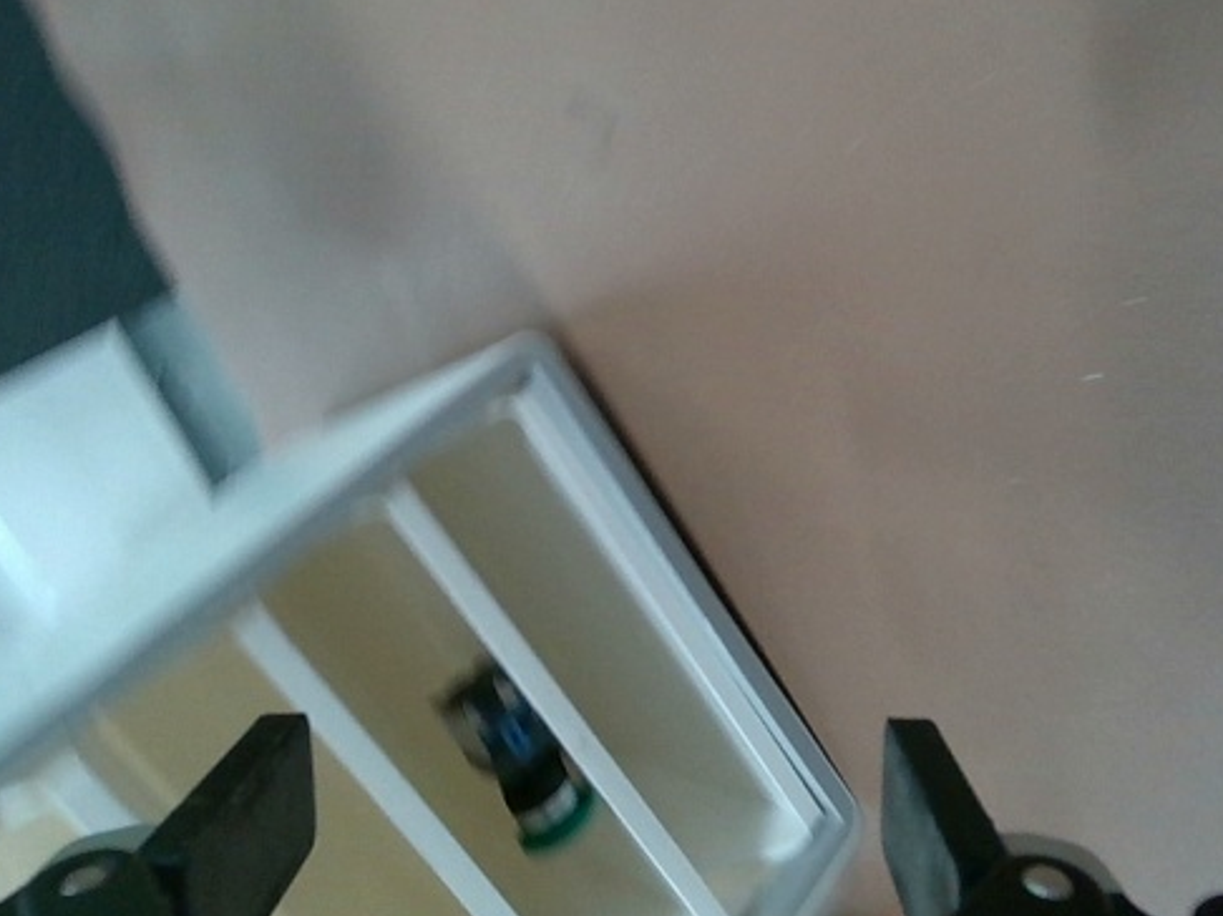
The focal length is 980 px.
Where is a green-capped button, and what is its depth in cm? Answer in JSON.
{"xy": [522, 758], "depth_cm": 40.3}
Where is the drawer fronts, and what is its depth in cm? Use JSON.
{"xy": [647, 831], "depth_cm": 40.5}
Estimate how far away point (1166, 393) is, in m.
0.23
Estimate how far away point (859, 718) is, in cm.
42.0
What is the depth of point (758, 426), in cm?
35.2
